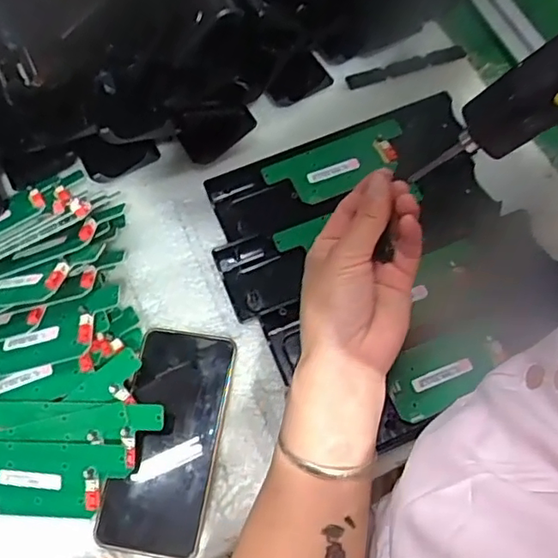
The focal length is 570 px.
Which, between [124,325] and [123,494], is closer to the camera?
[123,494]

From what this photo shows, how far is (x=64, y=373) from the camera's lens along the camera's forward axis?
449 mm

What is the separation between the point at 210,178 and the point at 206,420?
0.222 m

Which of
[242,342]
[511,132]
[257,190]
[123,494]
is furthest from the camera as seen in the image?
[257,190]

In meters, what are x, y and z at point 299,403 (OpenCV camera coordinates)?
(0.012, 0.071, 0.331)

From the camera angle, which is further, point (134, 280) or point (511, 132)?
point (134, 280)

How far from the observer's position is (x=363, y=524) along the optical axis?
0.328 meters

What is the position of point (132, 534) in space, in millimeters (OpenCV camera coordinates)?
(-106, 185, 416)

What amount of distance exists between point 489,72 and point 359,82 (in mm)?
135

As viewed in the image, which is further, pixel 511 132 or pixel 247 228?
pixel 247 228

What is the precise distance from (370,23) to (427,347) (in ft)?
1.087

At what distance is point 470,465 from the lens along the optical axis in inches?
9.69

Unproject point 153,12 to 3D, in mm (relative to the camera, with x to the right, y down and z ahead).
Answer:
(-96, -204, 440)

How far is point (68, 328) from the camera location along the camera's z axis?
1.439 feet

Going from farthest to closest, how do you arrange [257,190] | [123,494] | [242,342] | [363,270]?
[257,190], [242,342], [123,494], [363,270]

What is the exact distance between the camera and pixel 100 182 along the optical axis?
0.539m

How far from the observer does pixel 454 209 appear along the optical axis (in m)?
0.497

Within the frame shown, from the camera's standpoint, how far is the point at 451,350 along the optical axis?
46.1cm

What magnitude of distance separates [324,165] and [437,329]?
18.1 centimetres

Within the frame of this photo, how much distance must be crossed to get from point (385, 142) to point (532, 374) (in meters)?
0.294

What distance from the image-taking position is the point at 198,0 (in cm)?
43.3

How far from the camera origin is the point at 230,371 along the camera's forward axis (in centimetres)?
47.0

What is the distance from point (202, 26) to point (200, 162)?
13.2 centimetres
